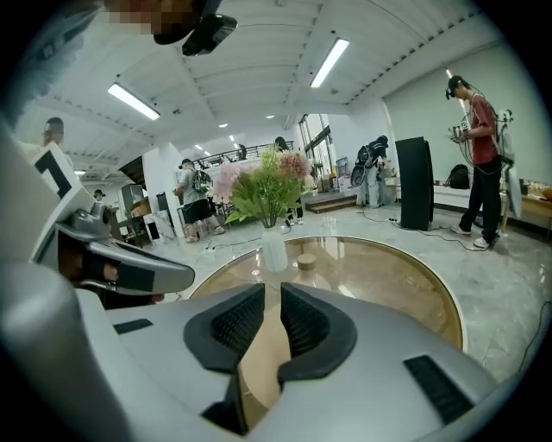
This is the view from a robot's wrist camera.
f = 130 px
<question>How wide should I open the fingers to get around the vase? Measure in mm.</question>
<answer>Approx. 58 millimetres.</answer>
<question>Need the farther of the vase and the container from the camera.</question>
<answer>The vase.</answer>
